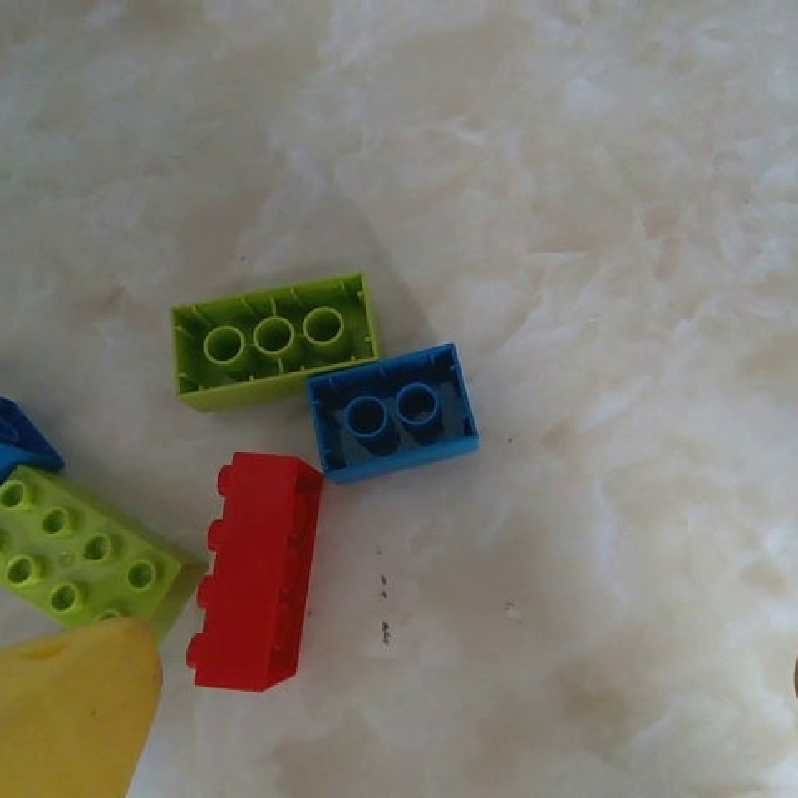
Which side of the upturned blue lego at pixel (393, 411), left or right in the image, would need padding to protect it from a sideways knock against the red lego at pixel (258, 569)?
left
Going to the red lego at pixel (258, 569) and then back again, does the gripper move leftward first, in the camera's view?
yes
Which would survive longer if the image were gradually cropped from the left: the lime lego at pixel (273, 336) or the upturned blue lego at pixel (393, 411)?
the upturned blue lego
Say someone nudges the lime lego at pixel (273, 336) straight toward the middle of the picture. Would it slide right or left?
right
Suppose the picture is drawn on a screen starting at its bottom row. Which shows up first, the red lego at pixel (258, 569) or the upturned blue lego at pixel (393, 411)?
the red lego
